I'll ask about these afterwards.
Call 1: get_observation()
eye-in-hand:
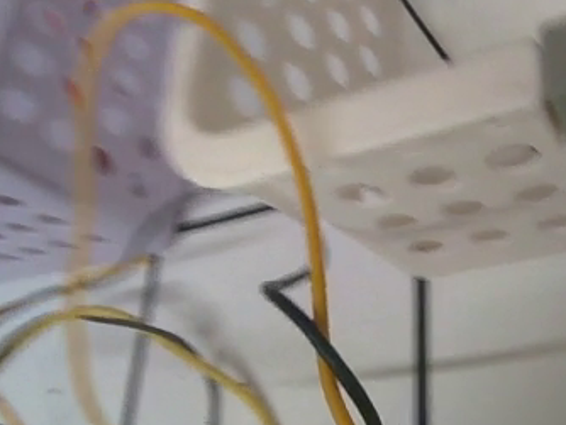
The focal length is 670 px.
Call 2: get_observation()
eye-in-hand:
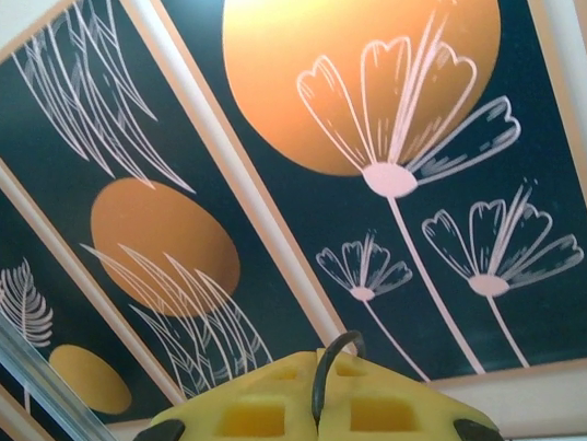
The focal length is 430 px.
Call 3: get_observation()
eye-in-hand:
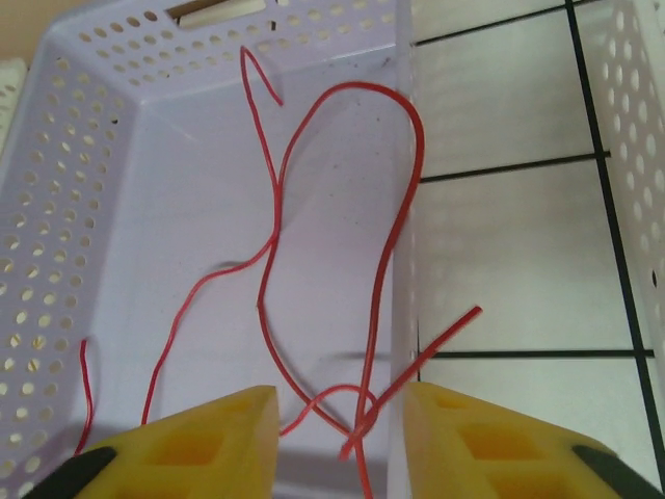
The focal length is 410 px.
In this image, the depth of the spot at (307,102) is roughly 28.2 cm.
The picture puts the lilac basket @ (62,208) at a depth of 26.8 cm.
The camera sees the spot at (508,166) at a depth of 22.5 cm.
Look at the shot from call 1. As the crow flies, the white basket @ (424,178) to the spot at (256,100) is 4.0 cm.
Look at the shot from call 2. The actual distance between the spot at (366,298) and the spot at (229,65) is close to 32.1 cm.
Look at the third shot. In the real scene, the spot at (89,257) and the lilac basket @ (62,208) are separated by 3.7 cm, point to point.
